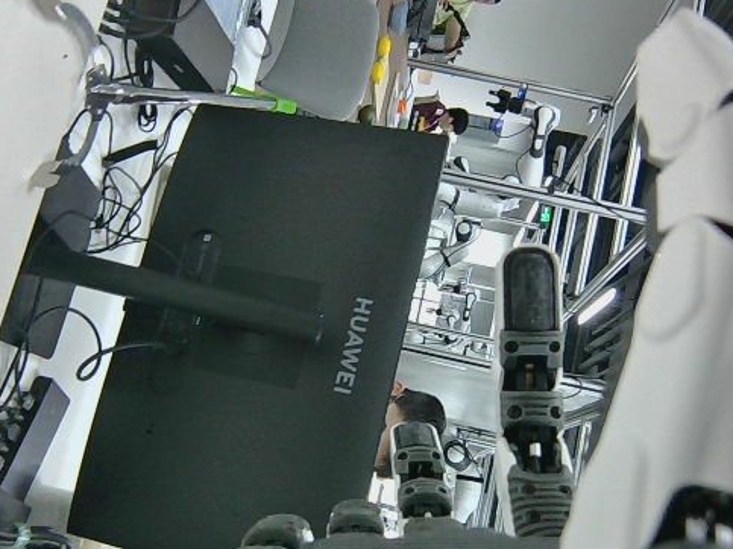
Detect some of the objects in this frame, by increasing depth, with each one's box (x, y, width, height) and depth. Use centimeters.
black cable: [76, 341, 92, 40]; 93.5 cm
black cable: [137, 103, 22, 30]; 94.0 cm

